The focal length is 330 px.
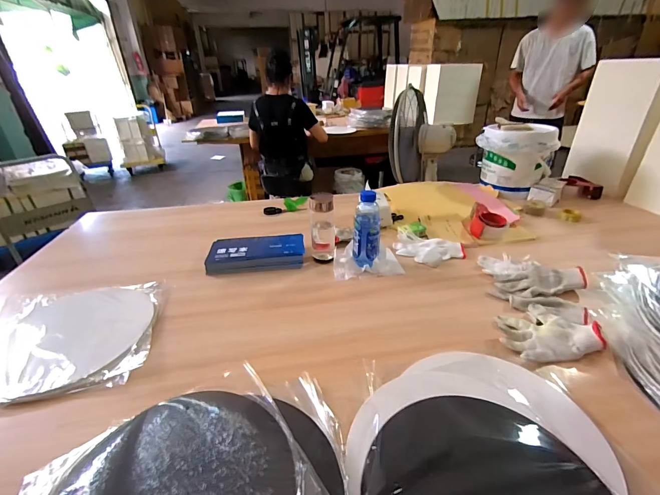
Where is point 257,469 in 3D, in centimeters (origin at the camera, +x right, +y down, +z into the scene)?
(-9.3, 28.4, 41.8)

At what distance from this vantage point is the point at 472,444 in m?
0.466

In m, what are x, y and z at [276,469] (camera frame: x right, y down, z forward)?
(-0.069, 0.285, 0.419)

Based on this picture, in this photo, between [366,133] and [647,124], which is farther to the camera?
[366,133]

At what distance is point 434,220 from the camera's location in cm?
105.5

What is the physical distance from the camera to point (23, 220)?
1869mm

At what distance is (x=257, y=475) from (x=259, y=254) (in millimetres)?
547

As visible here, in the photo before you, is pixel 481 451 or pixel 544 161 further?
pixel 544 161

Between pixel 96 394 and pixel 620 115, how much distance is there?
1.763 metres

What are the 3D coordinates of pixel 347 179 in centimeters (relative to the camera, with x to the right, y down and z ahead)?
(14.0, -53.3, 256.1)

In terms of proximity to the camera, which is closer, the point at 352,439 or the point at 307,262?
the point at 352,439

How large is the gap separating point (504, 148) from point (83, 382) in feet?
4.484

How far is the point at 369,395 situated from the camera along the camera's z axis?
1.729ft

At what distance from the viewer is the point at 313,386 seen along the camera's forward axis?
54.3 cm

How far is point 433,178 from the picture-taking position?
1.478m

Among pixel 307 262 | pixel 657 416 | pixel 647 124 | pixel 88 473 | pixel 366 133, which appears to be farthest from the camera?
pixel 366 133

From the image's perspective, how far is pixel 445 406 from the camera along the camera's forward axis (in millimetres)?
509

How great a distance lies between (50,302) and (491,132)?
4.874 feet

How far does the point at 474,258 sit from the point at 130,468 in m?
0.847

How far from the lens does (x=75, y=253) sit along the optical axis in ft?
3.510

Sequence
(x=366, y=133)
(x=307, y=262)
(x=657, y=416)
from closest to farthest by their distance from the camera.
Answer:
(x=657, y=416)
(x=307, y=262)
(x=366, y=133)

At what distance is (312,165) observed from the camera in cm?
222.9

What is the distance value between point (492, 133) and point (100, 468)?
1.410 m
